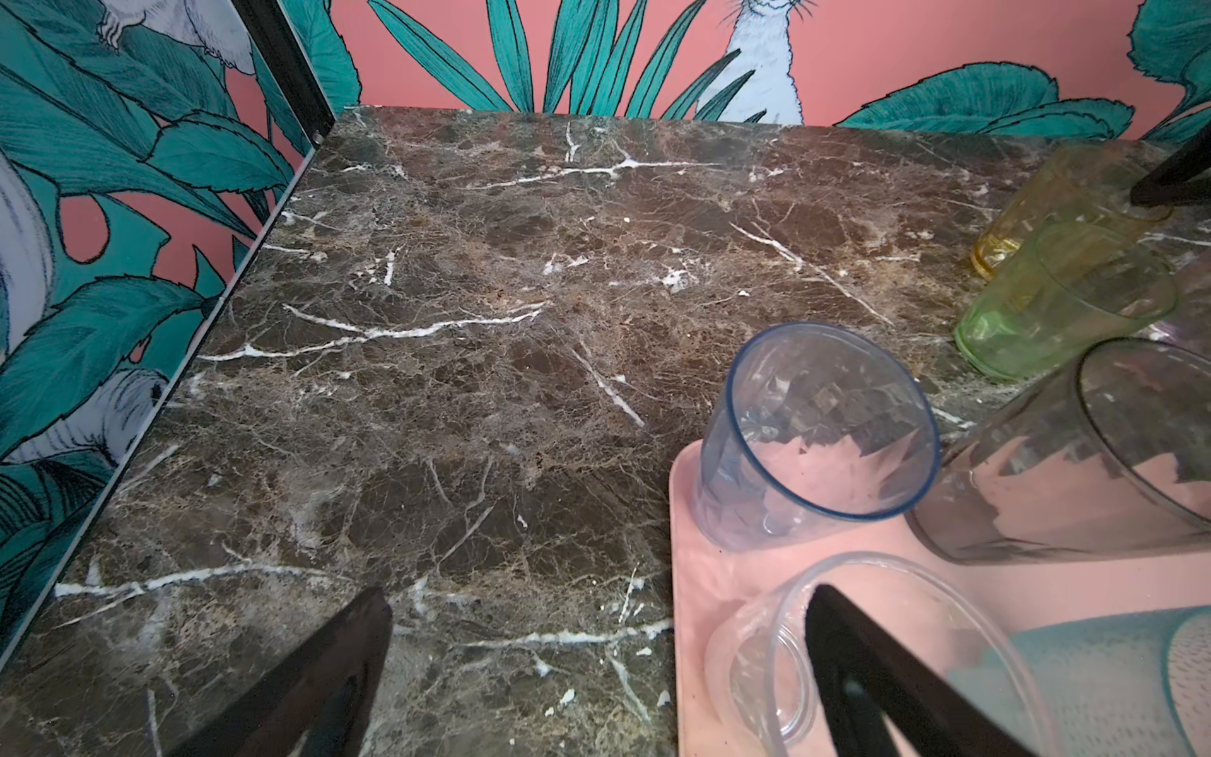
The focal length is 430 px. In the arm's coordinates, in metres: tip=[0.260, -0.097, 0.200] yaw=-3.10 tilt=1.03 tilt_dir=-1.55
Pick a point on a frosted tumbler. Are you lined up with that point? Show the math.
Frosted tumbler: pixel (1078, 477)
Where the gripper would land if it went straight down: (578, 641)
Error right in the image ≈ 0.209 m
Error up in the image ≈ 0.050 m
Image right, in the arm's axes = (cos(yaw), sin(yaw)) = (cos(-3.10), sin(-3.10)) = (-0.999, -0.042)
Image up, in the arm's axes = (-sin(yaw), cos(yaw)) = (0.042, -0.999)
Move = error right × image right + error up × image up = 0.209 × (-0.999, -0.042) + 0.050 × (0.042, -0.999) = (-0.207, -0.059) m
Target = tip + move = (0.260, -0.097) + (-0.207, -0.059) = (0.053, -0.156) m
Length of the move = √((-0.207)² + (-0.059)²) = 0.215 m
Lined up (within 0.02 m)? 0.215 ≥ 0.02, so no
